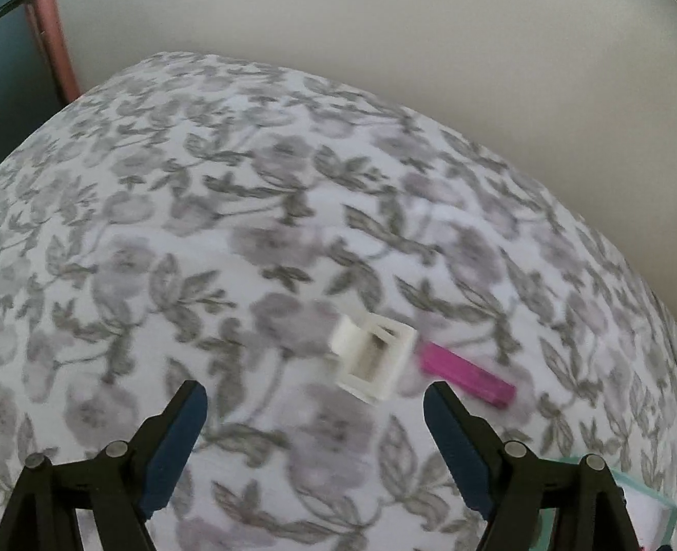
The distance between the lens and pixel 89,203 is 0.258 metres.
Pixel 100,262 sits 0.224 metres from the camera.
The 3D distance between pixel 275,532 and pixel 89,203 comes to 0.354 metres.
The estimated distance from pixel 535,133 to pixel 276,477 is 0.477 metres.
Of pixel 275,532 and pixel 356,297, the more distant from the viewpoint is pixel 356,297.
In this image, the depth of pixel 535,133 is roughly 0.337 metres.
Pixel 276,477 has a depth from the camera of 0.165 metres.
